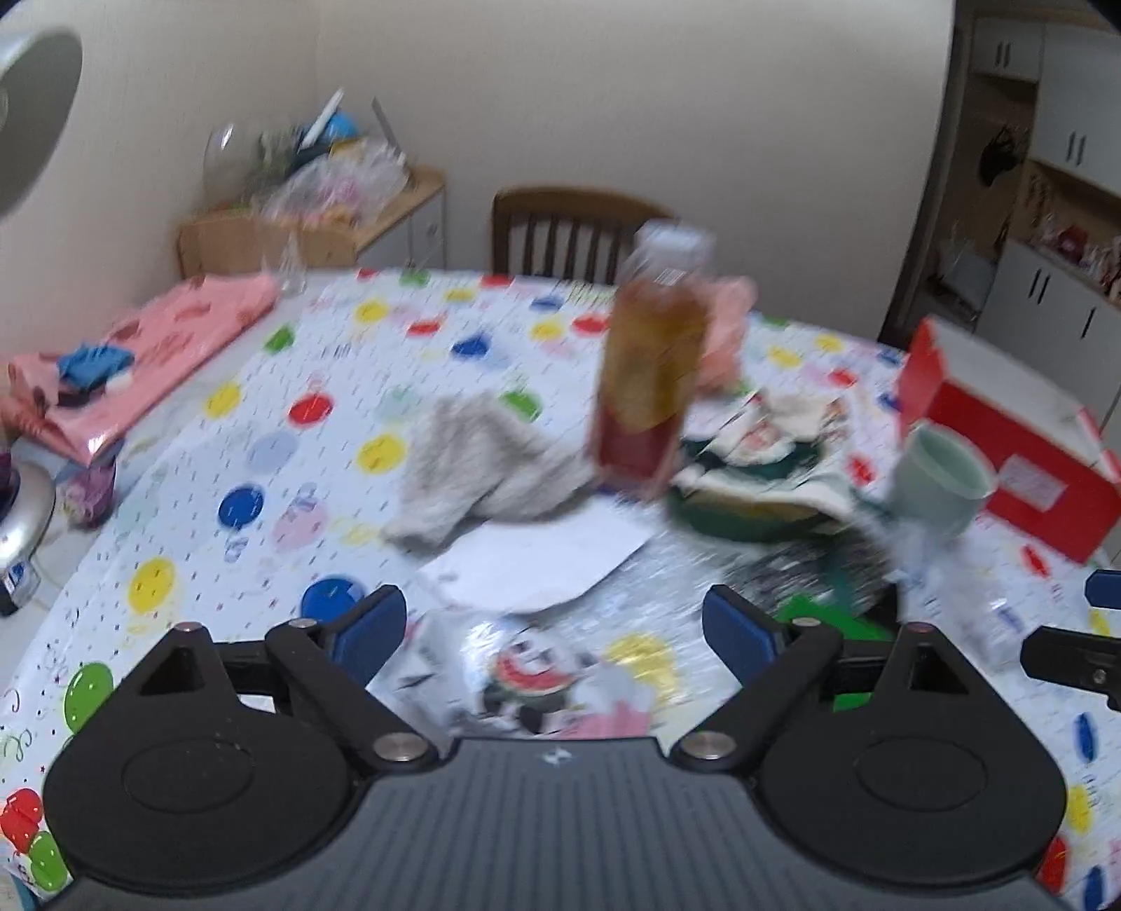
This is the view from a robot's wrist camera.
The bottle at (x=659, y=317) measures 6.0 cm across.
Along the camera's viewing axis, the grey knitted cloth is 33.0 cm out.
Comparing the bottle at (x=659, y=317) with the panda packet, the nearer to the camera is the panda packet.
